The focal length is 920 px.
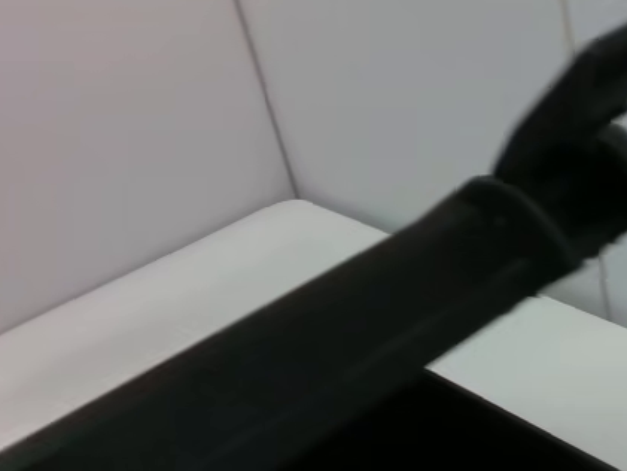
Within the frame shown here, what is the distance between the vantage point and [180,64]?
2.895 ft

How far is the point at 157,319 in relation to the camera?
75.7cm

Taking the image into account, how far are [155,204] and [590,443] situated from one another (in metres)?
0.552

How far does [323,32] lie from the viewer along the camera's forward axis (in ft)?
2.518

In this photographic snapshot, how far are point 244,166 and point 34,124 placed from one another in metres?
0.223

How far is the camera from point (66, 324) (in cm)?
79.8

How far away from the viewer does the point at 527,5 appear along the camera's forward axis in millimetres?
536

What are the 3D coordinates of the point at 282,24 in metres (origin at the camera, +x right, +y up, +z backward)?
(-0.028, 0.188, -0.828)

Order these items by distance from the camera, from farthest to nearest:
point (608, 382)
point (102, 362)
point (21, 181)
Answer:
point (21, 181) > point (102, 362) > point (608, 382)

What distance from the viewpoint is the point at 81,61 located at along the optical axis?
828 mm

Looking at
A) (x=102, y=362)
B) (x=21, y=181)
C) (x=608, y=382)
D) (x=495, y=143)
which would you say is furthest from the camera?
(x=21, y=181)

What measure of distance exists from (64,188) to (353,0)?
330 millimetres

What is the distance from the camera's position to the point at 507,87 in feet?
1.928

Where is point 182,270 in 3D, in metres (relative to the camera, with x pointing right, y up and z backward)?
(-0.116, -0.031, -0.825)

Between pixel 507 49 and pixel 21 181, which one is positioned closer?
pixel 507 49

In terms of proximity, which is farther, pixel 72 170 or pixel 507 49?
pixel 72 170

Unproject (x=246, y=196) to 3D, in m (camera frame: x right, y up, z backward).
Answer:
(-0.071, 0.042, -0.976)

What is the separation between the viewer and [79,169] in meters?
0.861

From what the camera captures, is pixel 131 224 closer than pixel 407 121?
No

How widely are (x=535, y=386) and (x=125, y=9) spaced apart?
20.25 inches

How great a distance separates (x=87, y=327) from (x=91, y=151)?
0.175 m

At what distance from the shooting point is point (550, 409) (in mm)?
504

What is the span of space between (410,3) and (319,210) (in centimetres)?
27.5
